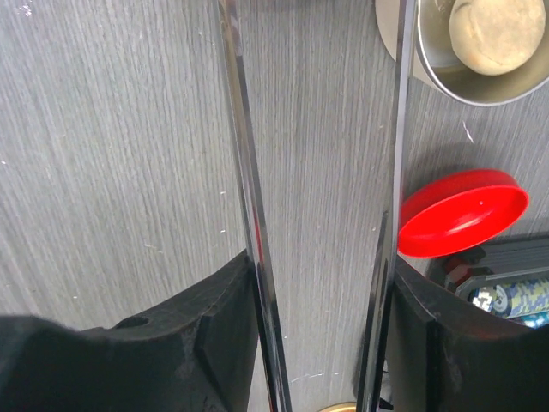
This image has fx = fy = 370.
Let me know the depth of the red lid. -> ~0.333 metres
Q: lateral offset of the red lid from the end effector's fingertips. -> right: 0.134 metres
